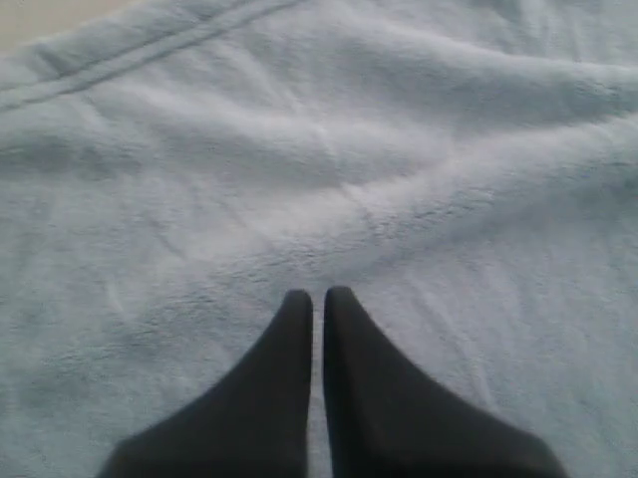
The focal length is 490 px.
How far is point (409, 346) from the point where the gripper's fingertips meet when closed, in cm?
7.4

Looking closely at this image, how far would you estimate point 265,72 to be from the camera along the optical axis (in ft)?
0.65

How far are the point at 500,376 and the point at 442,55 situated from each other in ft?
0.42

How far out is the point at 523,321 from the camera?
0.19 meters

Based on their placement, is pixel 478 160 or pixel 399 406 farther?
pixel 478 160

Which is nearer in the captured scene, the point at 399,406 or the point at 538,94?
the point at 399,406

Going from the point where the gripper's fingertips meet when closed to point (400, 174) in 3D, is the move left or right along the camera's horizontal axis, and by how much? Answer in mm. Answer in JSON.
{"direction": "right", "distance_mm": 31}

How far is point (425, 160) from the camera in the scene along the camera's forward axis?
19.5 cm

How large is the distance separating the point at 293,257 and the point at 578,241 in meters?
0.12

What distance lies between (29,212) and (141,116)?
0.05 meters

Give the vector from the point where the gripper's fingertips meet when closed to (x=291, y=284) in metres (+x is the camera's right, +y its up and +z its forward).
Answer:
(-0.011, 0.007, 0.063)

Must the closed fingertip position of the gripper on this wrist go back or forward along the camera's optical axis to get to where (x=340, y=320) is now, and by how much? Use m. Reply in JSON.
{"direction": "back", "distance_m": 0.022}

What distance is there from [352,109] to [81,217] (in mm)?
111

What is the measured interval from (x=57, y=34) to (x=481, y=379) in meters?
0.21

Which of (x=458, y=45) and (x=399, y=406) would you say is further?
(x=458, y=45)

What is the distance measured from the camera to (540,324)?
191 millimetres

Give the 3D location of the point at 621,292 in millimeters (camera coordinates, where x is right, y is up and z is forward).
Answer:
(122, -30, 198)

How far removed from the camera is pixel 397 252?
0.19 metres

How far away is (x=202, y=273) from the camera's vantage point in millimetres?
181

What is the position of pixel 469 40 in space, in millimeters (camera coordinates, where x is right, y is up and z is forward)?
(63, 74, 207)

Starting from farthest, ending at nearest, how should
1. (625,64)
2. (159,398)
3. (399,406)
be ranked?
(625,64), (159,398), (399,406)

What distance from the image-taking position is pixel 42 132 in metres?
0.18

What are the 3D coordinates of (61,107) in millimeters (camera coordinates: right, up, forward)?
(-97, 42, 187)

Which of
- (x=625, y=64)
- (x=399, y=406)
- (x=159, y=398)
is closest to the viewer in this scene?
(x=399, y=406)

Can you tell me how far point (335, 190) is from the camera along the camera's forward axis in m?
0.19

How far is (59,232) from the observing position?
17.8cm
